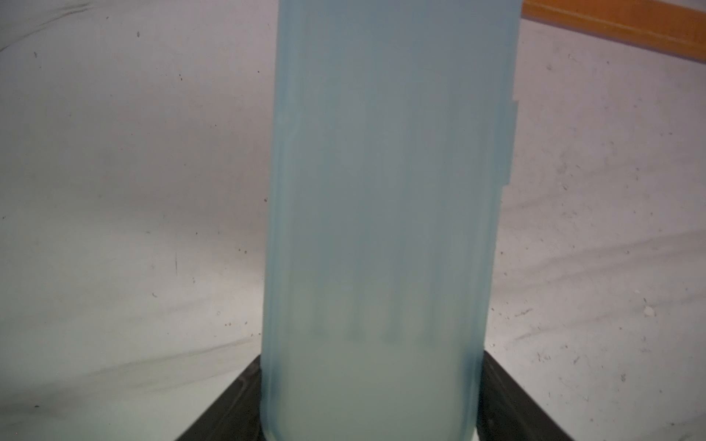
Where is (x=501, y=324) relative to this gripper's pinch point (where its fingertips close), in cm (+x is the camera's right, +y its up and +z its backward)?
(9.4, -1.6, -7.5)

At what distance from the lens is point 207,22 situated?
16.5 cm

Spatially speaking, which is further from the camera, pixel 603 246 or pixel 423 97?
pixel 603 246

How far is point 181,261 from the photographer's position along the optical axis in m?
0.163

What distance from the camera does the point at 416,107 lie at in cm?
8.2

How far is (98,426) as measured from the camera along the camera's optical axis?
16.4 cm

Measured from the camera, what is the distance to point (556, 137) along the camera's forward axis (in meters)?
0.167

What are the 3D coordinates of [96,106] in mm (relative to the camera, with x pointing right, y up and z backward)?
(-177, 71, -164)

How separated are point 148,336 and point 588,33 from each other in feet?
1.132

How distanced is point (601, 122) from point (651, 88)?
0.132 feet

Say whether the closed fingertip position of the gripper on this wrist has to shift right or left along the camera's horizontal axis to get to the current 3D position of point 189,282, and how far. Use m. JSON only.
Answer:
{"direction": "left", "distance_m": 0.115}

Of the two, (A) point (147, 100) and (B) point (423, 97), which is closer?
(B) point (423, 97)

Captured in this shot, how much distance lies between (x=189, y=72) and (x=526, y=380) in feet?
0.986

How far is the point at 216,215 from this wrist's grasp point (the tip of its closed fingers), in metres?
0.130

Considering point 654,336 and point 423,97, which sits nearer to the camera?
point 423,97

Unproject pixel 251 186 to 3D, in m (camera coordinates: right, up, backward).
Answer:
(-0.074, 0.022, -0.164)

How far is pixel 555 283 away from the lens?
0.556 ft

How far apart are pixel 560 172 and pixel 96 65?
318 millimetres

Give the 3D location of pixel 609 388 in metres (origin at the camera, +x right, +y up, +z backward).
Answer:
(0.171, -0.109, -0.172)

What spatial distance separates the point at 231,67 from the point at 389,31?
0.444ft

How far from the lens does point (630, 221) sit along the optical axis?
16.9cm

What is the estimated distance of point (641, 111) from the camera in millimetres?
167

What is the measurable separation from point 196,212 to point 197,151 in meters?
0.037

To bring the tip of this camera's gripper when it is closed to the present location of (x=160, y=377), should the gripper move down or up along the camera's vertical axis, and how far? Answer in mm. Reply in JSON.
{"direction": "down", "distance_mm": 47}

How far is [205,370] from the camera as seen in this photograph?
164 millimetres
